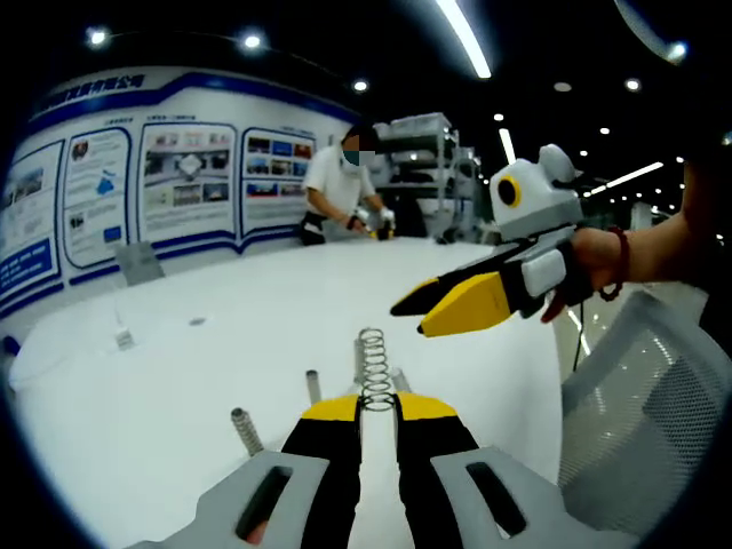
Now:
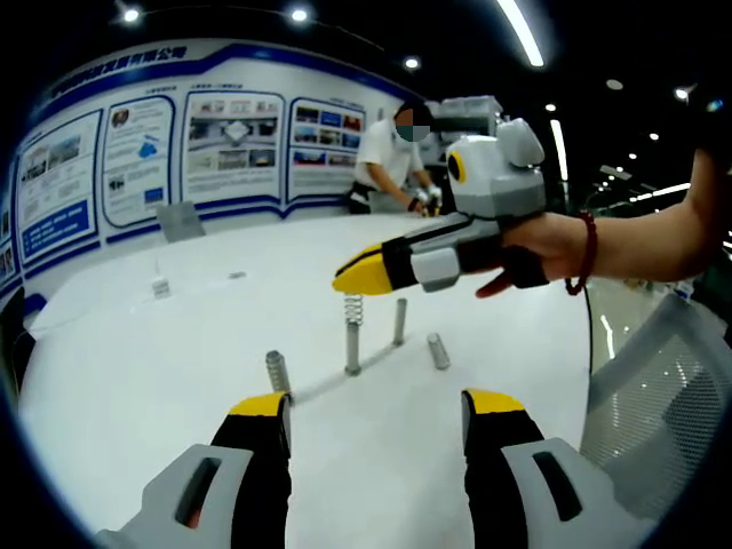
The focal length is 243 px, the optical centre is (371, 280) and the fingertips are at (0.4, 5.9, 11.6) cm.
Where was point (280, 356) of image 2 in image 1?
[245, 413]
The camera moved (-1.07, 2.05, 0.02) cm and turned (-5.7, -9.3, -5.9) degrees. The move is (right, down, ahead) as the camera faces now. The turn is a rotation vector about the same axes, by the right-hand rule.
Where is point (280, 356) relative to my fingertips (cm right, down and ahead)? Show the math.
Same point in image 1: (245, 413)
Lens distortion: too large to triangulate
Estimated depth ≈ 17.4 cm
Right of the camera ≈ -7.1 cm
Down from the camera ≈ 5.9 cm
From the fingertips = (right, down, depth) − fingertips = (-7.1, 5.9, 17.4) − (0.4, 5.9, 11.6) = (-7.5, 0.0, 5.8) cm
If I closed now, would that point be between the fingertips? no
